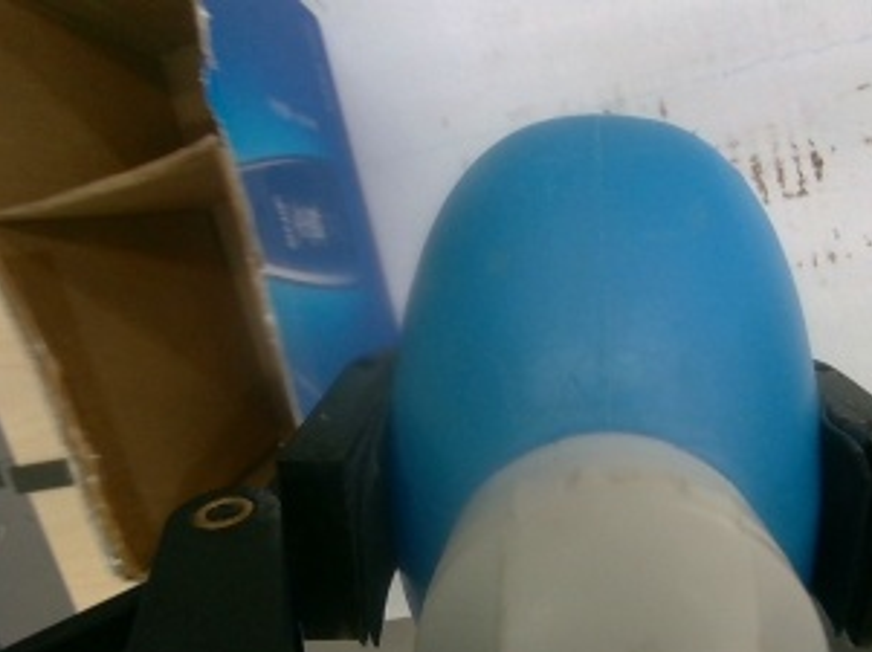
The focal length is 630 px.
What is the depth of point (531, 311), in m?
0.077
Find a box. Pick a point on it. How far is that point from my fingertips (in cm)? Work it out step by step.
Where the fingertips would meet: pixel (572, 390), depth ≈ 11.4 cm
Box: pixel (102, 192), depth ≈ 22.6 cm
Forward = object depth − fingertip depth = 22.6 − 11.4 = 11.2 cm
Right of the fingertips ≈ -16.0 cm
Down from the fingertips ≈ -6.4 cm
Total distance = √(forward² + right² + down²) = √(11.2² + (-16.0)² + (-6.4)²) = 20.6 cm
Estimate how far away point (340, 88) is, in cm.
36.7
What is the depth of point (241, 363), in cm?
37.6
